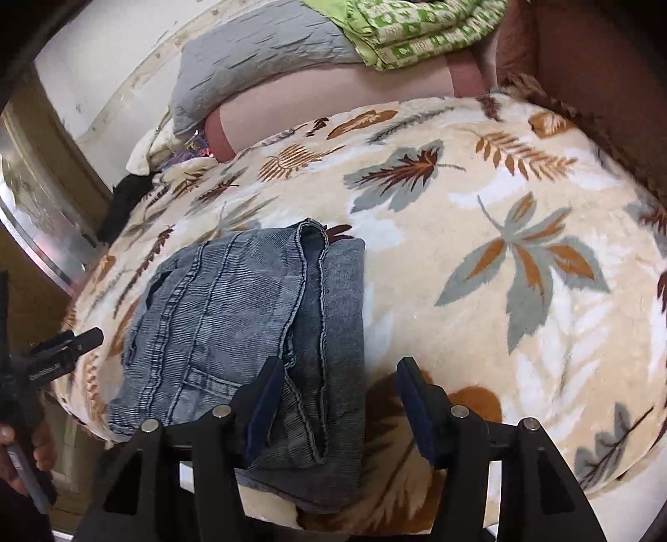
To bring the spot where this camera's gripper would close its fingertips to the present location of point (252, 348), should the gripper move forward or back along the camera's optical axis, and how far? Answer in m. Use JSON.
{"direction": "forward", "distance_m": 0.025}

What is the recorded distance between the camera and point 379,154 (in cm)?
32.2

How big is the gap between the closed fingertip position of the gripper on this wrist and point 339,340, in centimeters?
2.9

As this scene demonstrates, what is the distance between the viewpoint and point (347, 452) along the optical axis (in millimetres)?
120

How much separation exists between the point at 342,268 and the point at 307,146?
37.2 centimetres

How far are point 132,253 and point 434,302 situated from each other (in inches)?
24.28

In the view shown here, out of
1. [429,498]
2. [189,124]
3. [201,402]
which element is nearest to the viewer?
[429,498]

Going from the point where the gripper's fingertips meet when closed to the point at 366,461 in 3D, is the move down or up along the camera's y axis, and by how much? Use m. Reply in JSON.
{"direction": "down", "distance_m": 0.064}

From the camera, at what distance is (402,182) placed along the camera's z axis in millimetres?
268

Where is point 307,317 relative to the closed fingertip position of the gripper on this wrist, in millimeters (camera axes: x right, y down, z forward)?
(-21, -21, 40)

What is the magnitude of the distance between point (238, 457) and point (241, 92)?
79.2cm

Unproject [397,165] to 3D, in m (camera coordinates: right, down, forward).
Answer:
(0.075, -0.165, 0.293)

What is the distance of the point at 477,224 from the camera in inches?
7.77

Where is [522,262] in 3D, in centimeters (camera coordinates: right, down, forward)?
(14.3, -2.5, 16.0)

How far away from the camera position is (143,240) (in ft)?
1.503

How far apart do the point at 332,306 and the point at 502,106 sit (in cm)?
57.4

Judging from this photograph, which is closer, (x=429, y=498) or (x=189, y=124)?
(x=429, y=498)

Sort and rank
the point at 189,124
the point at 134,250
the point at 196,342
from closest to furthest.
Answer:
the point at 196,342
the point at 134,250
the point at 189,124

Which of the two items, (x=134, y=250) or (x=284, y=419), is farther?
(x=134, y=250)

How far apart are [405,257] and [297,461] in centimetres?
16.8

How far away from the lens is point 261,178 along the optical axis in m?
0.408

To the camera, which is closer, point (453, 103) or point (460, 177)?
point (460, 177)

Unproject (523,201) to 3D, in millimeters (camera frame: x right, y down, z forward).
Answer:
(185, -93, 195)

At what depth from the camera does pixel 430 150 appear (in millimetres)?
292

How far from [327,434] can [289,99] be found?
2.318 feet

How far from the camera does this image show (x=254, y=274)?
0.592ft

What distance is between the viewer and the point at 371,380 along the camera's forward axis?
0.157m
